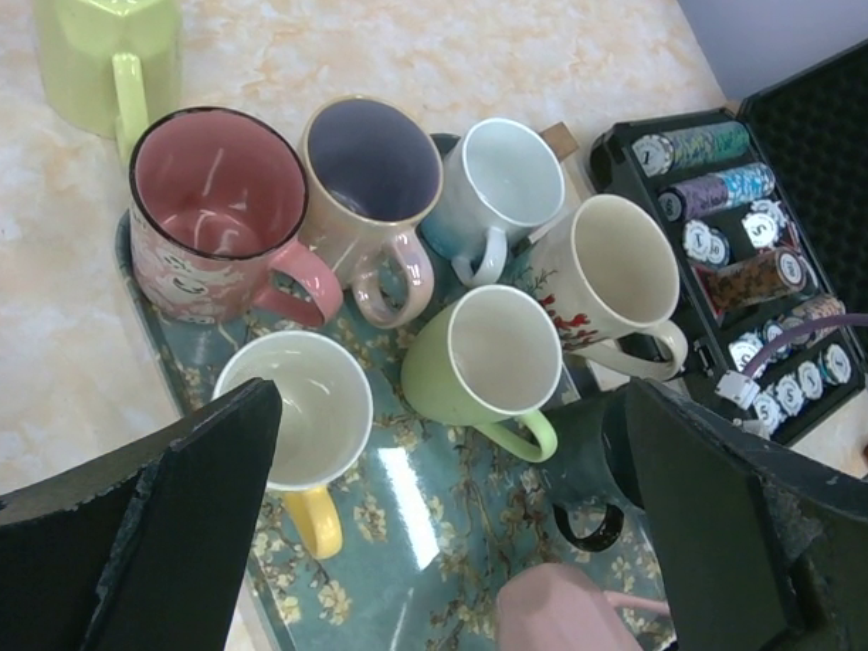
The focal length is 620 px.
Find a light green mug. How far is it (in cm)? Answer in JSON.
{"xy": [468, 396], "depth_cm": 35.5}
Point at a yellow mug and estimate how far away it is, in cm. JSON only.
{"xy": [108, 17], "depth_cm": 32.7}
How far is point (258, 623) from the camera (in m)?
0.36
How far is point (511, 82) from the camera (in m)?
0.60
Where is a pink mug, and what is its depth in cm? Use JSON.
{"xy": [217, 179], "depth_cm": 37.4}
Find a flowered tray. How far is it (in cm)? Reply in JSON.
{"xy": [447, 519], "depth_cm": 43.4}
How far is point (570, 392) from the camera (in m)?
0.52
